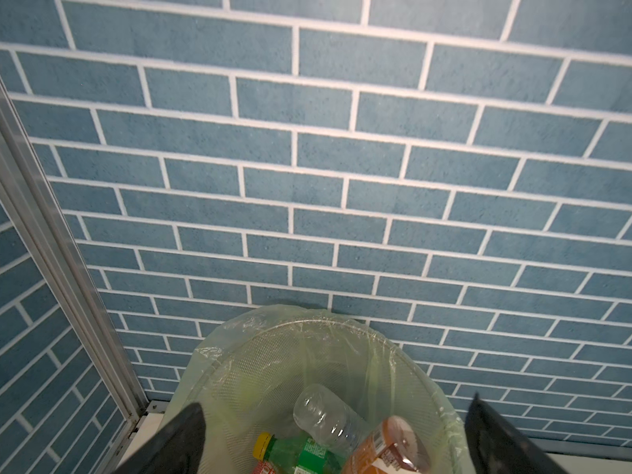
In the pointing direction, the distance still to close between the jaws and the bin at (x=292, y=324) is 22.1cm.
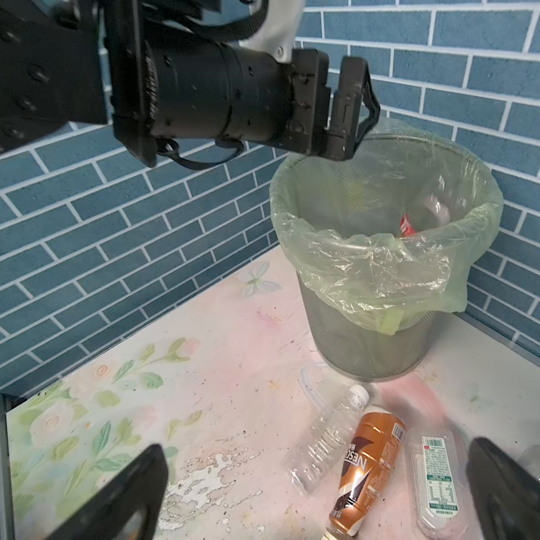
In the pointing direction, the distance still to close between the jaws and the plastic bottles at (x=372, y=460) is 18.0cm.
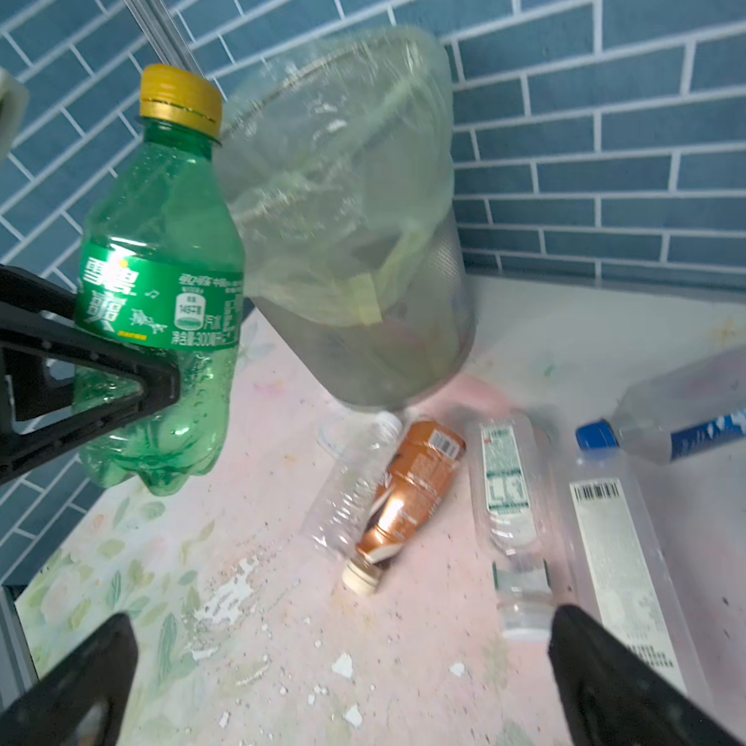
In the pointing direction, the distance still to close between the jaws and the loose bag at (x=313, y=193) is 23.3cm.
